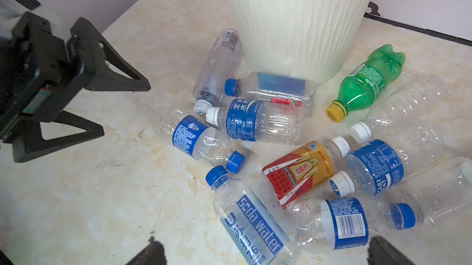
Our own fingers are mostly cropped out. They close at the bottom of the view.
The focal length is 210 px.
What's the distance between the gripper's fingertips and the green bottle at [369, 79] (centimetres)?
32.3 cm.

